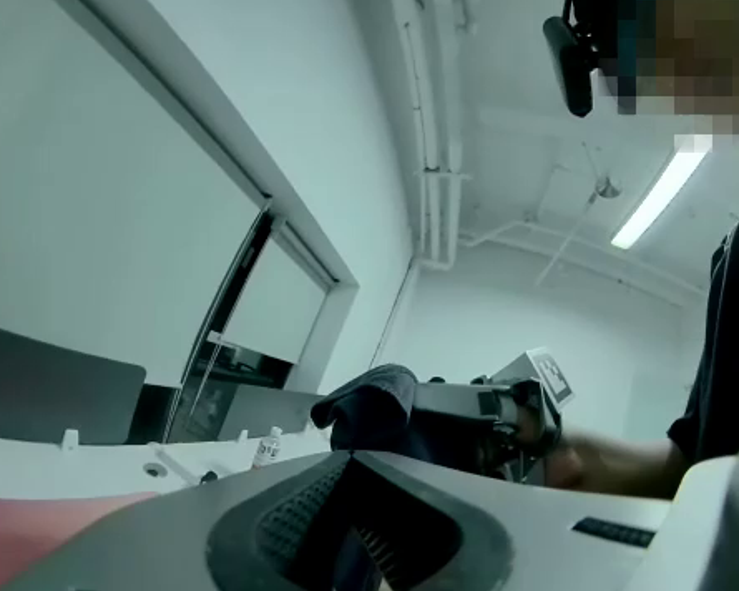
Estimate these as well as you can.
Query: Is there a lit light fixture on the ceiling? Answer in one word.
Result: Yes
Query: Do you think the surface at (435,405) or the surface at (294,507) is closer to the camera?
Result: The surface at (294,507)
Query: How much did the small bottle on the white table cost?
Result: The photo doesn't show what the bottle cost, so I can't tell.
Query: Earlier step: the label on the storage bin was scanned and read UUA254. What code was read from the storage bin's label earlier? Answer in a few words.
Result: The code was UUA254.
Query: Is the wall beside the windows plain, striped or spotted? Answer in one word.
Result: Plain
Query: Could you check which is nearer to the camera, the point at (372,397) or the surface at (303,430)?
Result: The point at (372,397)
